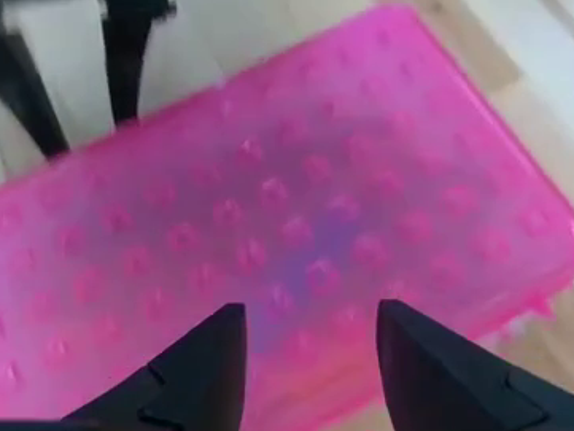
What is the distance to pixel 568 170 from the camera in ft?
0.804

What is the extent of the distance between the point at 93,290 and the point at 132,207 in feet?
0.101

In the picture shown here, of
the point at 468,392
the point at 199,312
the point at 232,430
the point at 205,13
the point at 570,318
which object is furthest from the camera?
the point at 205,13

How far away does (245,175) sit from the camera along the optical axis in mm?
178

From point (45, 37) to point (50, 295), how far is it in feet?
0.632

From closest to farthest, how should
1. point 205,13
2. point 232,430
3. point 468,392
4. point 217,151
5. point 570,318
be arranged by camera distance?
point 468,392 < point 232,430 < point 217,151 < point 570,318 < point 205,13

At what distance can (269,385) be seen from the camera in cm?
15.1

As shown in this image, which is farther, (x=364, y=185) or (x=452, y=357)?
(x=364, y=185)

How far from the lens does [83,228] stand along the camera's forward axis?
0.567 feet

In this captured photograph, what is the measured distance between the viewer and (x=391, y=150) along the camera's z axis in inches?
7.06

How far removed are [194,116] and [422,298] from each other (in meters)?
0.102

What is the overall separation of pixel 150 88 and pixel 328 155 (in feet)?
0.452

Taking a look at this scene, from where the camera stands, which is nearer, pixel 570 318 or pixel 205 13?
pixel 570 318

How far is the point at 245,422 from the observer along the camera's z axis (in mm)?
147

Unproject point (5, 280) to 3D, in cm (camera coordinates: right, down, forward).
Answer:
(-9.4, 2.2, 16.7)

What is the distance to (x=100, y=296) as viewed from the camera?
6.42 inches

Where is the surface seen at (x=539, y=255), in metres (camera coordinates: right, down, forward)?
(0.079, 0.013, 0.163)

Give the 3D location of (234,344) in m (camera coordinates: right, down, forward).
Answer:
(-0.009, 0.022, 0.087)

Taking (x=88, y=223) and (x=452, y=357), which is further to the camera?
(x=88, y=223)

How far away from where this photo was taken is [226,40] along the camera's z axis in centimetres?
28.6

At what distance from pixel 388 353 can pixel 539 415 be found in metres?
0.037

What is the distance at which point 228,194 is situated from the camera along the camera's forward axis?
0.575 feet
